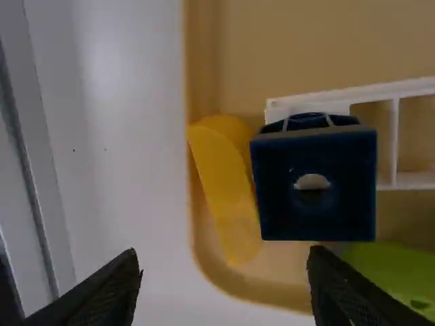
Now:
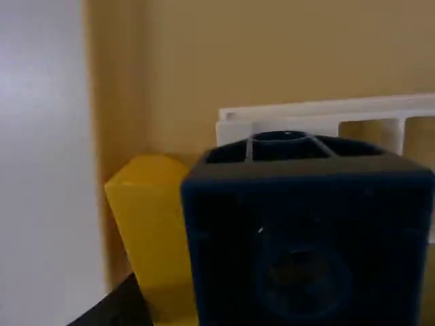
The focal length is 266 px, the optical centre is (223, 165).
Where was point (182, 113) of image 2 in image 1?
[245, 81]
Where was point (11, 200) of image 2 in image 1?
[123, 149]
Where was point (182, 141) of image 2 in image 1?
[245, 103]
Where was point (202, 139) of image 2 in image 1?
[259, 101]
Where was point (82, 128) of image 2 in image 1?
[173, 95]
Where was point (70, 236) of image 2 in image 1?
[161, 175]
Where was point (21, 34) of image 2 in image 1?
[134, 31]
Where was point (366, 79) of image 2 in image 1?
[387, 50]
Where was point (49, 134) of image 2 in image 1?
[150, 100]
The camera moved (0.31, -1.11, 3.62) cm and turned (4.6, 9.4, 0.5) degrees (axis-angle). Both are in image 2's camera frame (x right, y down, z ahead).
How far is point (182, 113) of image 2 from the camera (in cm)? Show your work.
In image 1: (245, 81)
Lens distortion: small
With the camera's turn undone = (245, 81) rotated by (-4.6, -9.4, -0.5) degrees = (201, 104)
Disparity in x = 201 - 182 = 19 px
Pixels from centre = 201 - 223 = -22 px
Depth = (focal length * move right - pixels from centre * move ahead) / disparity = (266 * 0.31 - (-22) * 3.62) / 19 = (82.46 - (-79.64)) / 19 = 162.1 / 19 = 8.5 cm
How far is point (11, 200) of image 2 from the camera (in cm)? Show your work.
In image 1: (123, 149)
Lens distortion: small
With the camera's turn undone = (123, 149) rotated by (-4.6, -9.4, -0.5) degrees = (70, 171)
Disparity in x = 70 - 11 = 59 px
Pixels from centre = 70 - 223 = -153 px
Depth = (focal length * move right - pixels from centre * move ahead) / disparity = (266 * 0.31 - (-153) * 3.62) / 59 = (82.46 - (-553.86)) / 59 = 636.32 / 59 = 10.8 cm
